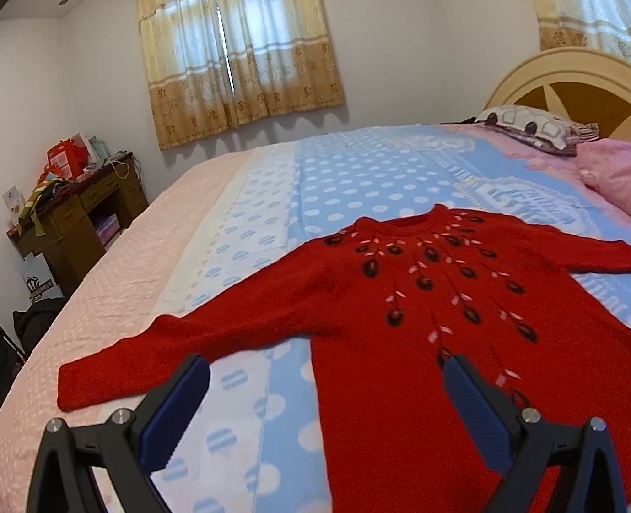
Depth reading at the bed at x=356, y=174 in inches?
about 28 in
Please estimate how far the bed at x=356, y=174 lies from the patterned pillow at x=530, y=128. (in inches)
about 34 in
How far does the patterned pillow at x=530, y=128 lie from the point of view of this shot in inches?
about 33 in
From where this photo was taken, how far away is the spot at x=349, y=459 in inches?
about 7 in
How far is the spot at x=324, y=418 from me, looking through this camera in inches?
about 8 in
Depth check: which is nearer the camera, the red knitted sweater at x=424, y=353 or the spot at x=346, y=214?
the red knitted sweater at x=424, y=353
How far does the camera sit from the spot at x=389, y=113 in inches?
about 78 in
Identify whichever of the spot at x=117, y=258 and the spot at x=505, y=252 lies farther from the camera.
the spot at x=117, y=258
